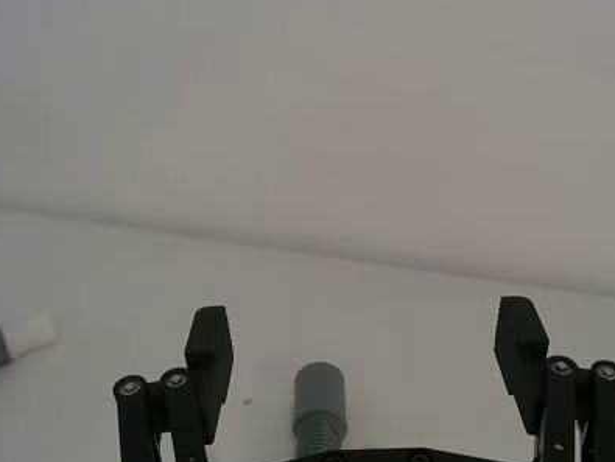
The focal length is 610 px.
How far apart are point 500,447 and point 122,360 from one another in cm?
23.3

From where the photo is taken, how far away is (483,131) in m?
0.402

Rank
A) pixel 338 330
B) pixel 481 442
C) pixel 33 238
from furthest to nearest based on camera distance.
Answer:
pixel 33 238 > pixel 338 330 > pixel 481 442

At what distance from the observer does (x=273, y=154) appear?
46.0 cm

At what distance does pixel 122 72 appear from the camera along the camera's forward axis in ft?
1.533

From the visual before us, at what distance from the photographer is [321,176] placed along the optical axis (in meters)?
0.457

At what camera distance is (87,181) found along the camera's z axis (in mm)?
529

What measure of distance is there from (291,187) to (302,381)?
7.82 inches

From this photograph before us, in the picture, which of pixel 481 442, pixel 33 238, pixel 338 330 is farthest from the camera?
pixel 33 238

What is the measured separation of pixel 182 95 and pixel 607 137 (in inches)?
11.64

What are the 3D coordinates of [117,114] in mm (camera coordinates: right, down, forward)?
(-147, -90, 487)

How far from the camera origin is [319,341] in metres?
0.403

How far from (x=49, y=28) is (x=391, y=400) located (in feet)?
1.194

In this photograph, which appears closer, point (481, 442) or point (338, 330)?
point (481, 442)

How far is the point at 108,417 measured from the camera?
344 millimetres

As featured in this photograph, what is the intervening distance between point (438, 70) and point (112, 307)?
27.1 centimetres

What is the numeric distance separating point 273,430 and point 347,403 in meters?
0.047

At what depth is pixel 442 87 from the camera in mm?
397

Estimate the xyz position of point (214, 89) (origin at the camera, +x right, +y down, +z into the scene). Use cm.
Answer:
(-6.7, -10.2, 45.0)

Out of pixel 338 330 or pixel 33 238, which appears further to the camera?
pixel 33 238

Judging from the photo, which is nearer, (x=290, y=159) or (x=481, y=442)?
(x=481, y=442)

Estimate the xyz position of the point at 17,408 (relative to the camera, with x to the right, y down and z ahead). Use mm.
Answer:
(-164, 101, 350)

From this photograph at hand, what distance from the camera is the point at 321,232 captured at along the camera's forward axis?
1.579 ft
